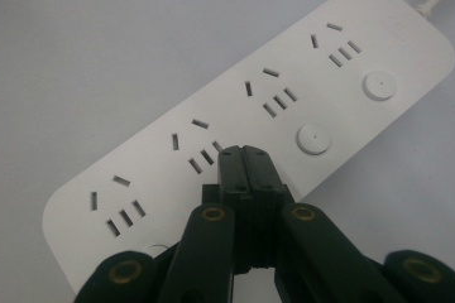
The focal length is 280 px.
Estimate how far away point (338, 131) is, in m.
0.121
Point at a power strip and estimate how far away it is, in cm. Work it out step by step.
Pixel: (302, 102)
Endpoints: (64, 273), (426, 21)
Apparent size = √((426 − 64)² + (273 − 21)²) = 441 px
True size ≈ 20.1 cm
Depth = focal length × true size ÷ apparent size = 280 × 20.1 ÷ 441 = 12.8 cm
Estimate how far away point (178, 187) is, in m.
0.115
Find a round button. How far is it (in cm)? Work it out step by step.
Pixel: (314, 140)
Endpoints: (297, 139), (330, 139)
Apparent size = 330 − 297 = 33 px
True size ≈ 1.4 cm
Depth = focal length × true size ÷ apparent size = 280 × 1.4 ÷ 33 = 11.9 cm
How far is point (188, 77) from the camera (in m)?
0.164
